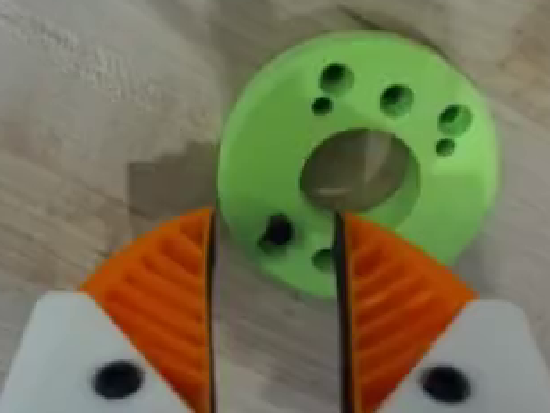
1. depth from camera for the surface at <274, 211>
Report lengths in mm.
~206 mm
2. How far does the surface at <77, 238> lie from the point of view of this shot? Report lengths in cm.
~22.9 cm
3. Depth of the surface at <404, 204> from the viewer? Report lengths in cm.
~21.3 cm
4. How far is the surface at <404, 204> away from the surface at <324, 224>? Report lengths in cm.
~2.7 cm
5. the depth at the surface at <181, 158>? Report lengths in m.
~0.218 m
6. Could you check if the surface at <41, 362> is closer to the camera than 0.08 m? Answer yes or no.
no
